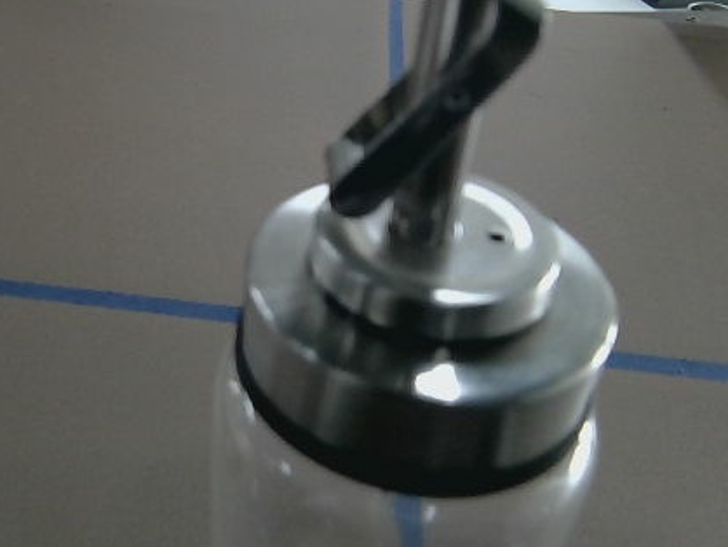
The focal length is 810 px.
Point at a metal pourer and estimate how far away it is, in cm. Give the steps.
Position in the image: (425, 333)
Edges: (327, 159), (616, 318)
Apparent size = √((616 - 327)² + (318 - 159)²) = 330 px
True size ≈ 4.9 cm
Distance from the camera = focal length × true size / apparent size = 810 × 4.9 / 330 = 12.0 cm
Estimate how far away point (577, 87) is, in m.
0.54
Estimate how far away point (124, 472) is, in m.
0.28
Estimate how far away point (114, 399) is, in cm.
30.5
